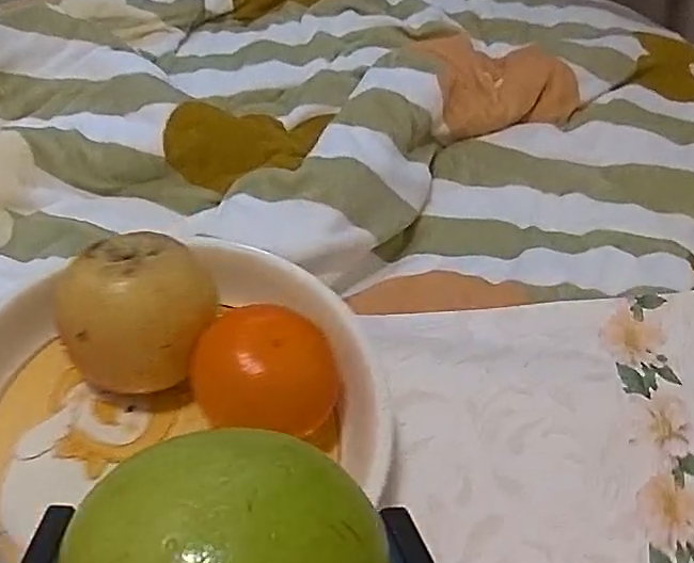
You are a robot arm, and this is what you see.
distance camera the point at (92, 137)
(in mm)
696 millimeters
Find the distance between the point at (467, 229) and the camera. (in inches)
25.7 inches
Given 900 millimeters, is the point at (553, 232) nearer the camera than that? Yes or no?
yes
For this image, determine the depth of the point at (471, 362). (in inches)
12.4 inches
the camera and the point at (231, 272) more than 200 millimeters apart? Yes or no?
yes
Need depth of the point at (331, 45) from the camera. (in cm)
88.0 centimeters
